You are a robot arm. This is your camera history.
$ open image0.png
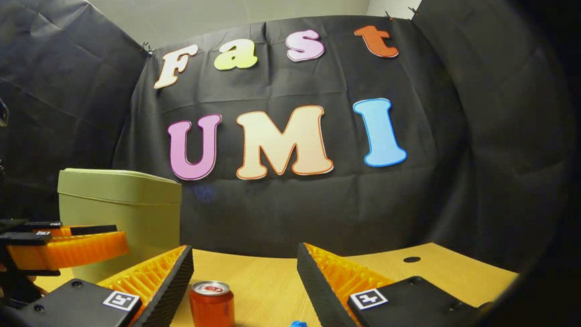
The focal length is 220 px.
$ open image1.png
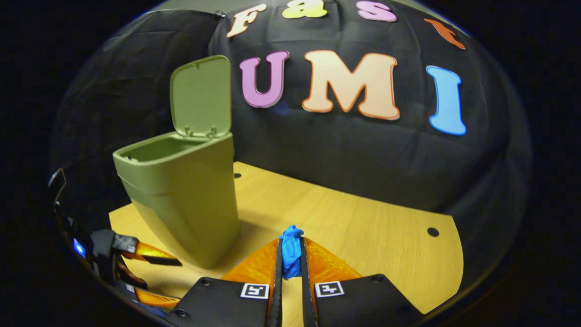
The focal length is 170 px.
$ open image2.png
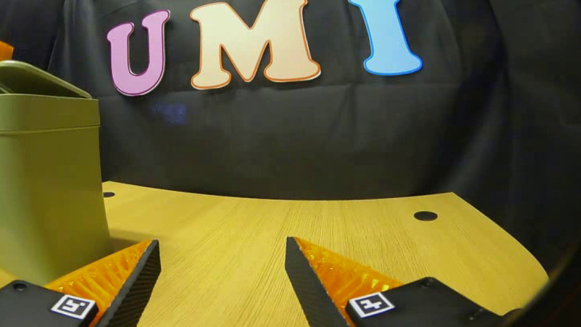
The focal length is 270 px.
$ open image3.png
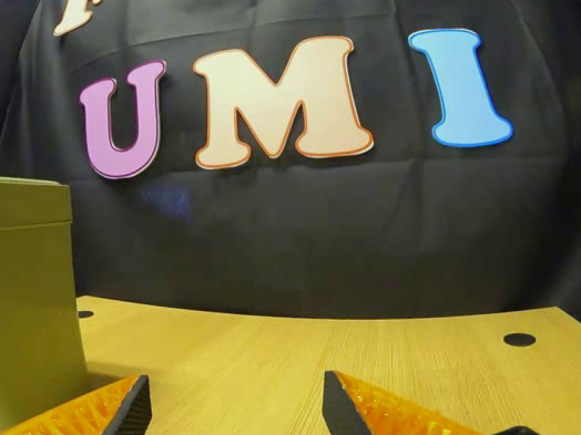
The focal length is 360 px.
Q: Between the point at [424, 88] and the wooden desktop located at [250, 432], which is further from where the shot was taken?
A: point at [424, 88]
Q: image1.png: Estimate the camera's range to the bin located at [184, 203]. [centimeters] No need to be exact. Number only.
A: 19
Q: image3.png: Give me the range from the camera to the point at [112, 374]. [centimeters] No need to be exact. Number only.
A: 42
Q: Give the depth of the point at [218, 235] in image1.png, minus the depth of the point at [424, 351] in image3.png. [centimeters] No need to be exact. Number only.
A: -21
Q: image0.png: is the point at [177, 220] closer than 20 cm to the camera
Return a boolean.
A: False
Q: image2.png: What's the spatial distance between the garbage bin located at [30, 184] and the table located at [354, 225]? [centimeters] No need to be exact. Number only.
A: 57
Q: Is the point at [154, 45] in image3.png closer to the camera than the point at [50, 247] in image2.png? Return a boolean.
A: False
